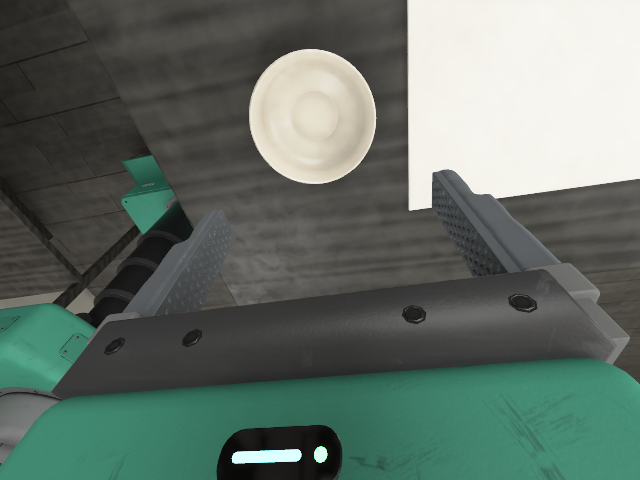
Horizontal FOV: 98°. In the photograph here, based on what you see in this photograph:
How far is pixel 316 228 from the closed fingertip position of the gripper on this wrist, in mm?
327

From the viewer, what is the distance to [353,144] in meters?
0.372

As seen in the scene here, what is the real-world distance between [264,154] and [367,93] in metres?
0.142

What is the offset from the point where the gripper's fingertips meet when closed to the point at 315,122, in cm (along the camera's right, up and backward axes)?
(-0.9, 13.8, -22.0)

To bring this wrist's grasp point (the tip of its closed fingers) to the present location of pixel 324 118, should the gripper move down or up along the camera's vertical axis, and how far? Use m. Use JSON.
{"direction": "up", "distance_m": 0.142}

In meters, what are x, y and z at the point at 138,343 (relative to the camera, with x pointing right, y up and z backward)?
(-0.044, -0.025, -0.068)

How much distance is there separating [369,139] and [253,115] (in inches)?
5.56

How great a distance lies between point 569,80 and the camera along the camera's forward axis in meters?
0.336

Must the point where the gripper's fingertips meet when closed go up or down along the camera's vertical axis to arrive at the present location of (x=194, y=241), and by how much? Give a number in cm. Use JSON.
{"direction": "down", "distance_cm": 1.8}

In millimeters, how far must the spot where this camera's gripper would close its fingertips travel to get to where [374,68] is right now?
275

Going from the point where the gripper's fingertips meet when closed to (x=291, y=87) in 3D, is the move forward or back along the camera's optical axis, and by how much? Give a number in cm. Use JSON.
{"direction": "forward", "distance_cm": 19.2}

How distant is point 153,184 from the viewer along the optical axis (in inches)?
43.32

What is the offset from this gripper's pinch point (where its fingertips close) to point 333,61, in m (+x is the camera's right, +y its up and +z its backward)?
(0.012, 0.175, -0.151)

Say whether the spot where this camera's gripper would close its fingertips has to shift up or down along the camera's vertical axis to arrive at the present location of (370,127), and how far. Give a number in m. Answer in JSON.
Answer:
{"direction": "up", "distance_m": 0.117}

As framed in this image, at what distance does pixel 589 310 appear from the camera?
65 millimetres

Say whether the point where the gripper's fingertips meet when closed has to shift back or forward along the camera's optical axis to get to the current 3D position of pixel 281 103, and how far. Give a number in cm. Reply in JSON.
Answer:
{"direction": "forward", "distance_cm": 20.3}

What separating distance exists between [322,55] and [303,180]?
5.58 inches

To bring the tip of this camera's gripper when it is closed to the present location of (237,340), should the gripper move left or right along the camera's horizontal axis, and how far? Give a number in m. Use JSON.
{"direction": "left", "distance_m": 0.021}

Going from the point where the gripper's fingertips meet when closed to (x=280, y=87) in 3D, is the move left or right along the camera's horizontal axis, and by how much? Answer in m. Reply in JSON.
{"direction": "left", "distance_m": 0.051}

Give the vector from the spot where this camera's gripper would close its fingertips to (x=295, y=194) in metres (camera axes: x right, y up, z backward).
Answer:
(-0.041, 0.054, -0.291)
